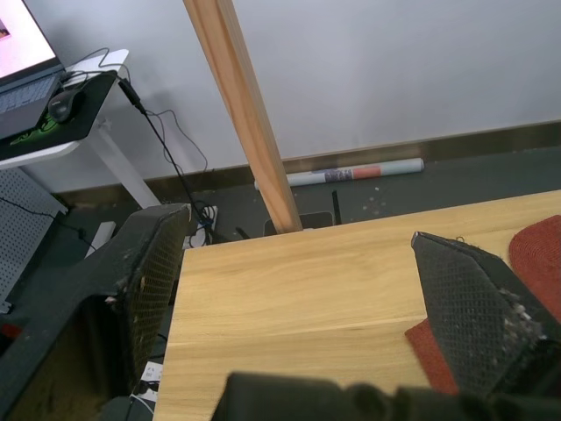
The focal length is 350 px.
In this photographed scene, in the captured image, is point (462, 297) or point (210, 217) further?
point (210, 217)

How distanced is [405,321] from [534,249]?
0.370 ft

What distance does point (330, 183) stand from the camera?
129.5cm

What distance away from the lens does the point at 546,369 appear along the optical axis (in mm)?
62

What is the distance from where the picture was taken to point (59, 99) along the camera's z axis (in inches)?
27.47

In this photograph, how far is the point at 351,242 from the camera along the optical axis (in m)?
0.339

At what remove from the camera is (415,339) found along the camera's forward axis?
0.841 ft

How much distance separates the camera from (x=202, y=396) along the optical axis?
0.982ft

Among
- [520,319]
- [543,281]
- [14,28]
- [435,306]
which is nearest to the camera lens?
[520,319]

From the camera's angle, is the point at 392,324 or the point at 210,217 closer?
the point at 392,324

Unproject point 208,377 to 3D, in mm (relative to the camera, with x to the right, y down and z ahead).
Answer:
(-64, 148, 309)

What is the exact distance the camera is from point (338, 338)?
0.286 m

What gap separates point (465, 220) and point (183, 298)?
11.51 inches

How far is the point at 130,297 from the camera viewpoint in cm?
6.3

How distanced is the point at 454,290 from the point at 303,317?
0.792ft

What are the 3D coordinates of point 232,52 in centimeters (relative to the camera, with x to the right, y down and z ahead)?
(-3.6, -12.1, 25.9)

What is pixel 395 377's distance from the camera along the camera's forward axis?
0.253 meters

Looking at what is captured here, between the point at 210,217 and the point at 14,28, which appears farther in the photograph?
the point at 210,217

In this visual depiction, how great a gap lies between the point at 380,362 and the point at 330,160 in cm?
104.2

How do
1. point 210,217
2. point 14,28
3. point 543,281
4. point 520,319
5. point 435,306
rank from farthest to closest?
point 210,217
point 14,28
point 543,281
point 435,306
point 520,319

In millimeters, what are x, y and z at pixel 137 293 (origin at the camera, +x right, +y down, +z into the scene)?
(-27, 15, 65)

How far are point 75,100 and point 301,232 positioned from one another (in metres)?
0.625
